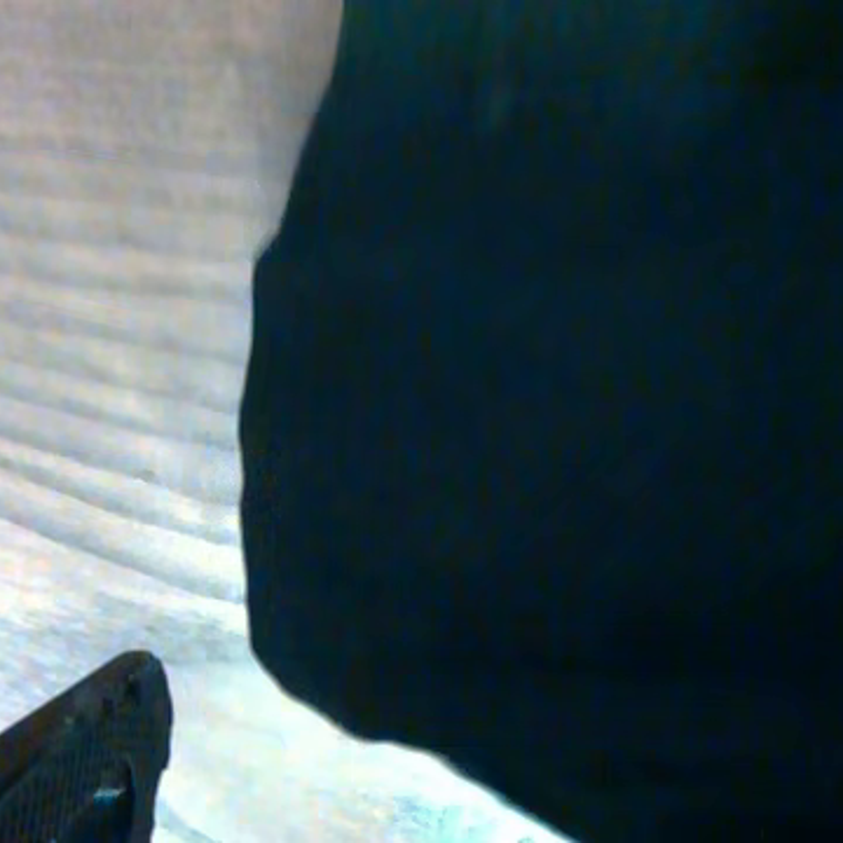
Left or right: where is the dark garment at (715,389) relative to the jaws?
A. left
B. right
B
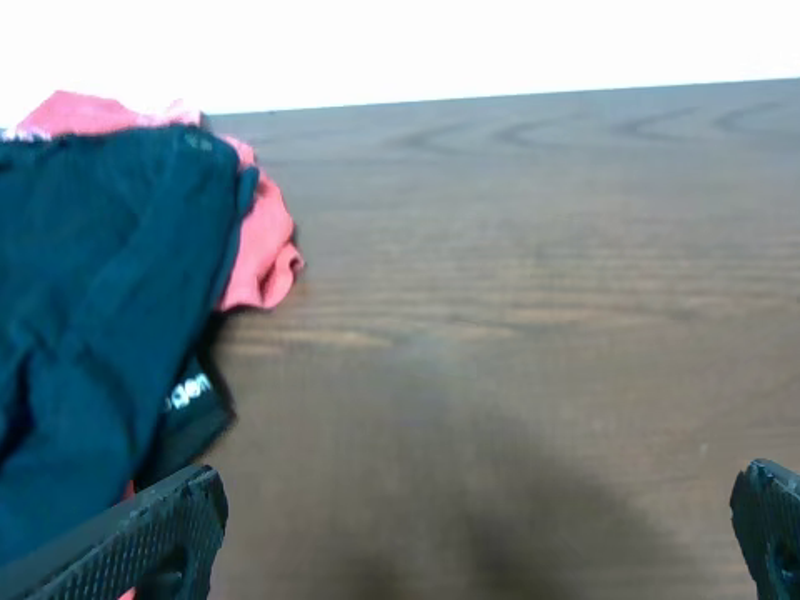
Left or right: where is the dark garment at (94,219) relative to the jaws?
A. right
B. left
B
